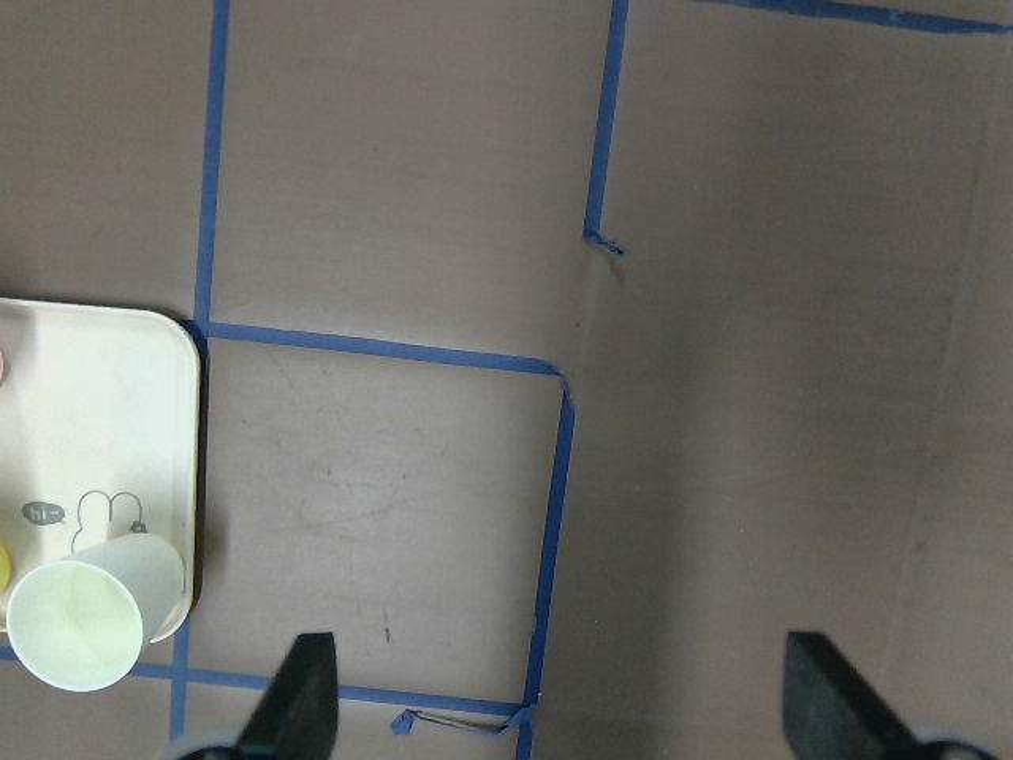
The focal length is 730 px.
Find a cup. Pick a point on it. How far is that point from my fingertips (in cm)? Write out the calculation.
Where the fingertips would meet: at (567, 646), depth ≈ 16.0 cm
Cup: at (86, 610), depth ≈ 47.0 cm
Ahead = object depth - fingertip depth = 47.0 - 16.0 = 31.0 cm
Right of the fingertips ≈ -28.5 cm
Down from the fingertips ≈ 8.8 cm
Distance = √(ahead² + right² + down²) = √(31.0² + (-28.5)² + 8.8²) = 43.0 cm
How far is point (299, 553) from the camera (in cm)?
49.1
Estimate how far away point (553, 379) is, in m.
0.476
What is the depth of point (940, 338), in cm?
47.3
